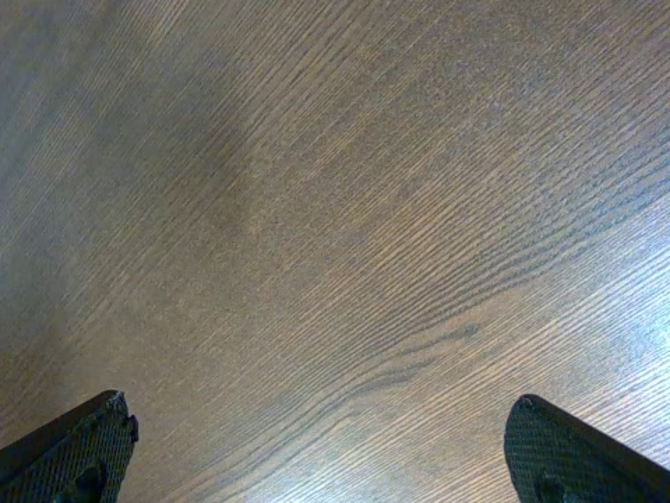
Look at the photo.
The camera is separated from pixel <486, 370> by 0.273 m.
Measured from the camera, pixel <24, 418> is 0.391 m away.
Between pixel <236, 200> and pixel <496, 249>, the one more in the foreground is pixel <496, 249>.
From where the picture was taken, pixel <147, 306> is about 0.334 m away.
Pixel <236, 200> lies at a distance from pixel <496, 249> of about 0.165 m.
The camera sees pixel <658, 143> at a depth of 0.232 m.
